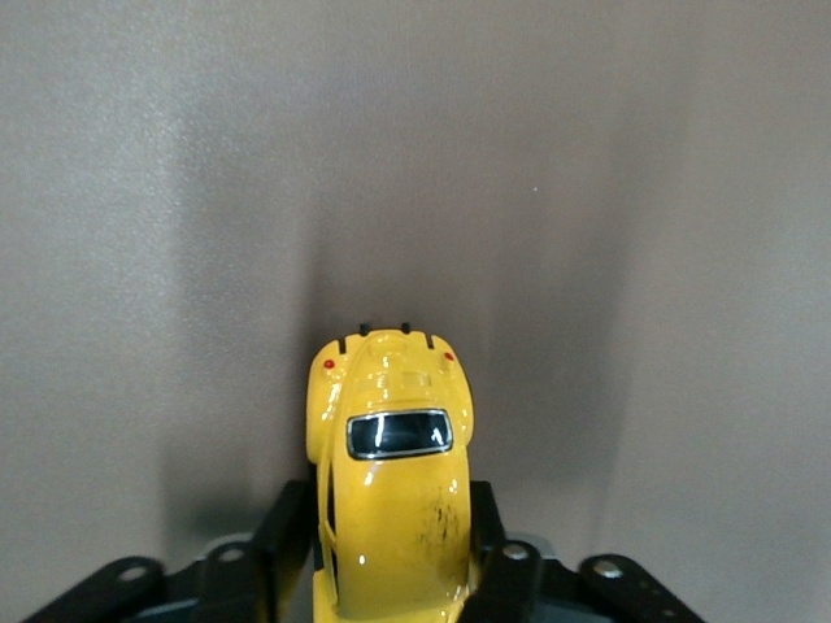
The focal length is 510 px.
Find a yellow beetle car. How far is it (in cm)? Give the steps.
Position in the image: (391, 405)
Opposite edges: (317, 473), (468, 473)
Size in the image = 468 - 317 = 151 px
Physical size ≈ 3.8 cm
Depth = focal length * physical size / size in the image = 510 * 3.8 / 151 = 12.8 cm
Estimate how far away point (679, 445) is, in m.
0.180
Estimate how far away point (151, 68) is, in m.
0.122
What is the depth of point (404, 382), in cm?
12.7
